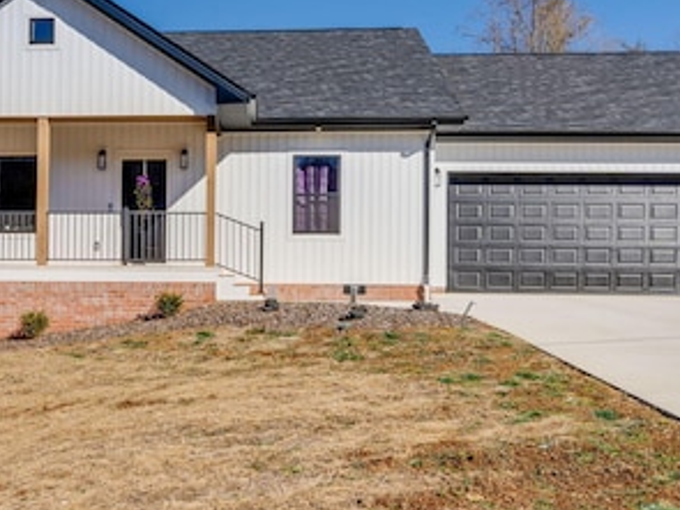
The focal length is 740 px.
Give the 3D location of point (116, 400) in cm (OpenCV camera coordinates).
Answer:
(-232, 149, 745)

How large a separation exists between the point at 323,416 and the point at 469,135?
939cm

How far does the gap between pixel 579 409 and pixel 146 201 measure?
897 cm

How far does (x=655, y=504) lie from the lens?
4655 mm

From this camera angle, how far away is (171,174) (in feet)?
46.1

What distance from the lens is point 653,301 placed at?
1406cm

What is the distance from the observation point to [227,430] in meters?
6.21

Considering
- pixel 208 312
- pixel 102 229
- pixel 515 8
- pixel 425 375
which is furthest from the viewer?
pixel 515 8

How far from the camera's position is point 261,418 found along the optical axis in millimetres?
6518

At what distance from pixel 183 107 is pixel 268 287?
3793 mm

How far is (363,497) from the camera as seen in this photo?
4.73 metres

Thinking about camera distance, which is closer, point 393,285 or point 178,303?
point 178,303

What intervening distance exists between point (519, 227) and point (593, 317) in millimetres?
3684

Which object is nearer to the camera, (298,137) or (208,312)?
(208,312)

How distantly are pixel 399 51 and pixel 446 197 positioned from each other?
3.98 metres

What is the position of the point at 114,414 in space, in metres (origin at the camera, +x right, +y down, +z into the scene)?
(-2.18, 1.52, 6.93)

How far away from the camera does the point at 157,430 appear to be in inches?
249

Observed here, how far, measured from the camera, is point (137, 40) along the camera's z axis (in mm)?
12193

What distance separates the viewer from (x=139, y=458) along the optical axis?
221 inches

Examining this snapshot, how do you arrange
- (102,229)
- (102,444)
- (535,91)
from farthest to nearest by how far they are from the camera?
(535,91) → (102,229) → (102,444)

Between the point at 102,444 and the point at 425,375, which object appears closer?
the point at 102,444

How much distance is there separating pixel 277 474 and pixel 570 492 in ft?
6.12

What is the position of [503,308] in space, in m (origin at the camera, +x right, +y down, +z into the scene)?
(2.63, 0.85, 12.58)
